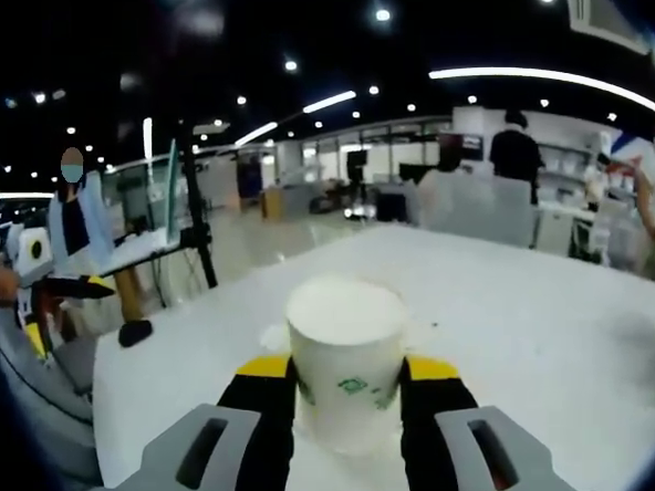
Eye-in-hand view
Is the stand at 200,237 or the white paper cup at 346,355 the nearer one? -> The white paper cup.
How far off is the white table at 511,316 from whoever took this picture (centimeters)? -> Roughly 33.4 centimeters.
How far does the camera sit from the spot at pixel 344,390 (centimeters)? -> Roughly 8.1 centimeters.
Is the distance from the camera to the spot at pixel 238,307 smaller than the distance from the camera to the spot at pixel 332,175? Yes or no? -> Yes.
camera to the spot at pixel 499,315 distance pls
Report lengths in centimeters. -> Roughly 34.7 centimeters.
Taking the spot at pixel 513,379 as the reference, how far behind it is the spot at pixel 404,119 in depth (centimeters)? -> Roughly 465.6 centimeters.
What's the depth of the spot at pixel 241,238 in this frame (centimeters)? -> Roughly 445.6 centimeters.
